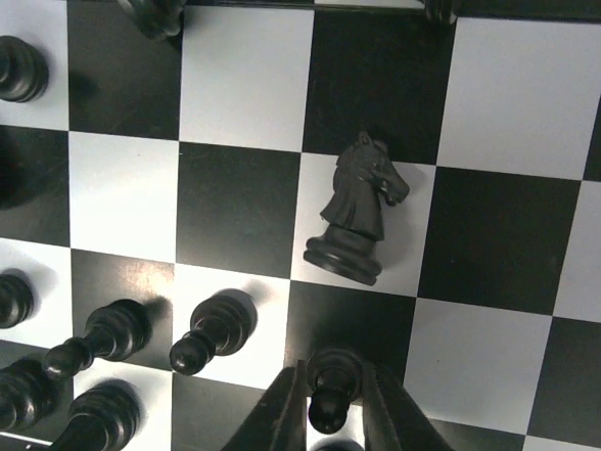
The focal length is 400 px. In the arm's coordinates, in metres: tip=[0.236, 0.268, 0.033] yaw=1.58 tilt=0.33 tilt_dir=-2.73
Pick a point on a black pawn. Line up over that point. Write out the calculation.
Black pawn: pixel (329, 402)
Going straight down, the gripper lands at: (334, 385)
Offset right in the picture ≈ 0.000 m
Offset up in the picture ≈ 0.002 m
Picture right, in the arm's axes = (cos(yaw), sin(yaw)) = (cos(1.58), sin(1.58)) = (-0.009, 1.000)
Picture up, in the arm's axes = (-sin(yaw), cos(yaw)) = (-1.000, -0.009)
Move = offset right * picture right + offset up * picture up = 0.000 * (-0.009, 1.000) + 0.002 * (-1.000, -0.009) = (-0.002, 0.000) m
Target = tip + move = (0.236, 0.268) + (-0.002, 0.000) = (0.234, 0.268) m
Length of the move = sqrt((-0.002)^2 + 0.000^2) = 0.002 m
Already lined up (within 0.02 m)? 0.002 < 0.02, so yes
